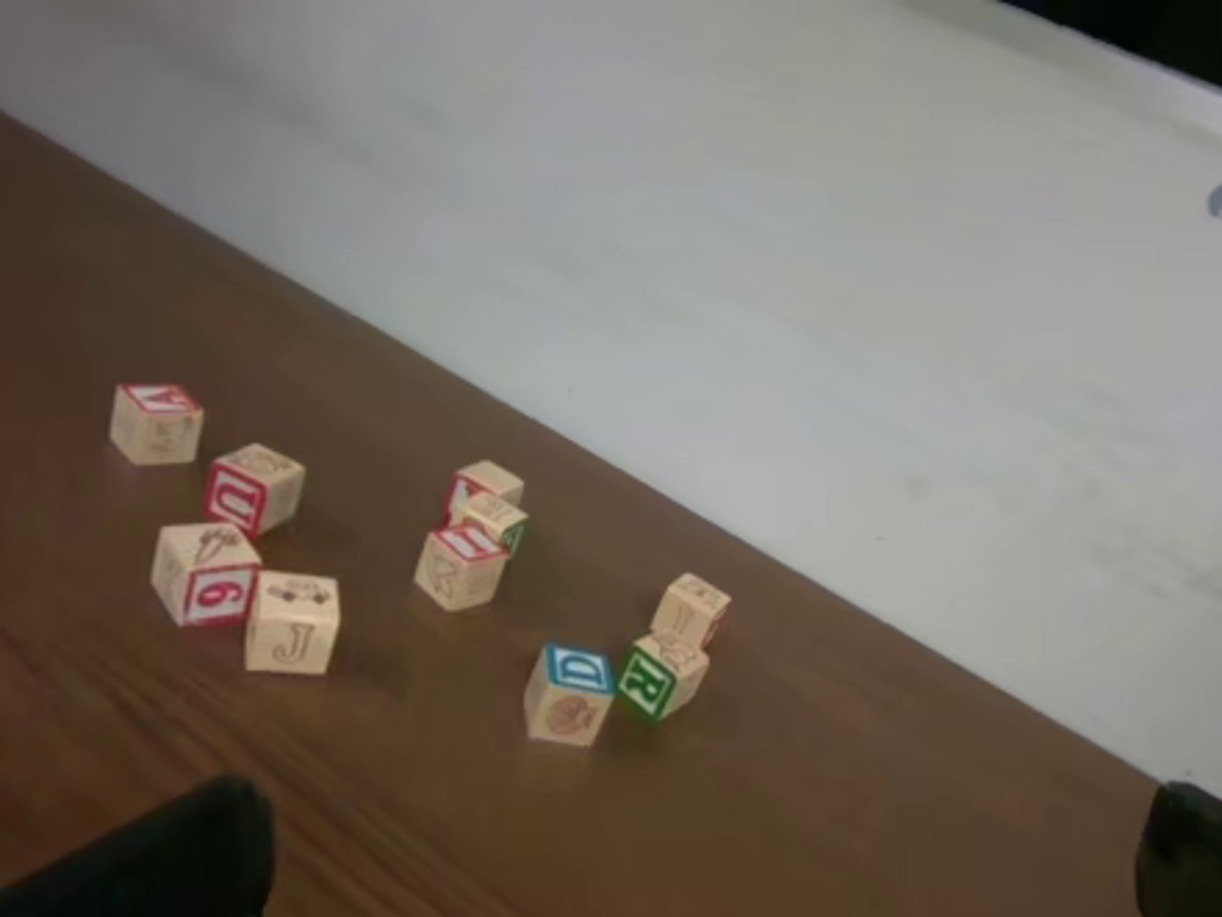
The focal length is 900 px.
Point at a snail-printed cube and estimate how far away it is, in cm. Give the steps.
Pixel: (295, 621)
Edge pixels: (288, 671), (299, 575)
Apparent size = √((299 - 288)² + (671 - 575)²) = 97 px
Actual size ≈ 3.9 cm
Depth = focal length × actual size / apparent size = 900 × 3.9 / 97 = 36.2 cm
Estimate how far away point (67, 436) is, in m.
0.445
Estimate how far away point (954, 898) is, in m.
0.413
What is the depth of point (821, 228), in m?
0.602
